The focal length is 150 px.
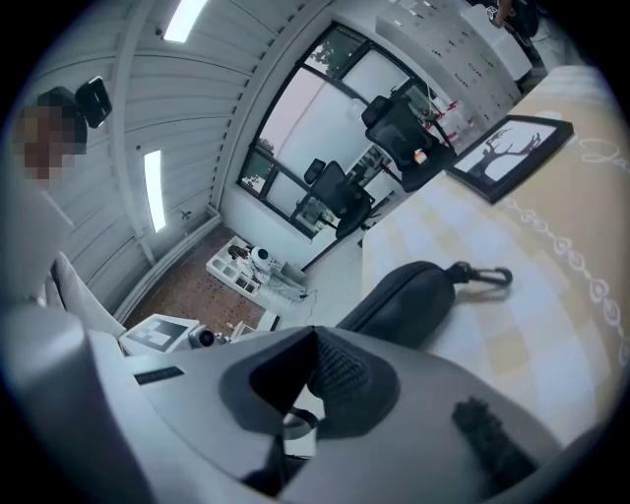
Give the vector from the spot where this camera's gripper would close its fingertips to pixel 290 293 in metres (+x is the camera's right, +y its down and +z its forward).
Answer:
(-0.504, 0.712, 2.619)

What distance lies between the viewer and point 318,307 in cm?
206.2

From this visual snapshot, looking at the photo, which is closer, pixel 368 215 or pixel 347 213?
pixel 368 215

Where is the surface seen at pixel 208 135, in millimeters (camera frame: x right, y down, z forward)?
(-1676, -1807, 1595)

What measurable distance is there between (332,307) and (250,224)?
102.58 inches

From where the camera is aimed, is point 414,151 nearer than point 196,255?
Yes

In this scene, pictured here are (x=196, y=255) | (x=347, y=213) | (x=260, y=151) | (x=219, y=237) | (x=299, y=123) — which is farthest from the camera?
(x=219, y=237)

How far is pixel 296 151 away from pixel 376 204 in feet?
5.469

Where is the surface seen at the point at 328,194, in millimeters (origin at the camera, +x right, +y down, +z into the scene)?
(131, -747, 1798)

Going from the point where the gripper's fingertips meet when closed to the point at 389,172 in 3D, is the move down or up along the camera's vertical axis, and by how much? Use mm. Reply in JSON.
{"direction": "up", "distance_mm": 784}

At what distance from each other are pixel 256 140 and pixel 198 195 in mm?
1565

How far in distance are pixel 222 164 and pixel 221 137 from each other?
0.544 m

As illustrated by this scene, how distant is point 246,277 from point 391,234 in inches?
122.90

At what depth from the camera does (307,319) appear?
207.7cm

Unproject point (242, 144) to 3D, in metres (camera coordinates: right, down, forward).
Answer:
(-1.353, -1.967, 2.146)

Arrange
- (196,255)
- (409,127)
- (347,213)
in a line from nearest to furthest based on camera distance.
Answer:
(409,127) → (347,213) → (196,255)

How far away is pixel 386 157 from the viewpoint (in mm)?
2058

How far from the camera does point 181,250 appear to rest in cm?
226.4

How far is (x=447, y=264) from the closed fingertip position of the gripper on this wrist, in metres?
0.166

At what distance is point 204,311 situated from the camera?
2.271 m

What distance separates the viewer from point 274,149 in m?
2.346

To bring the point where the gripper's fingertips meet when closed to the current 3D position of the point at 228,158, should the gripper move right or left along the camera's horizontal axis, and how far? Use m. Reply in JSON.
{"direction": "left", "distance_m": 1.623}

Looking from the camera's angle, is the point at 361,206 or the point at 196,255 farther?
the point at 196,255

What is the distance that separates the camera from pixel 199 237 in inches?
106.87

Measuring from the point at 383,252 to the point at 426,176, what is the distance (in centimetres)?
110.0

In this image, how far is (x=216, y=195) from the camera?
9.138 ft

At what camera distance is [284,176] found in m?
2.643
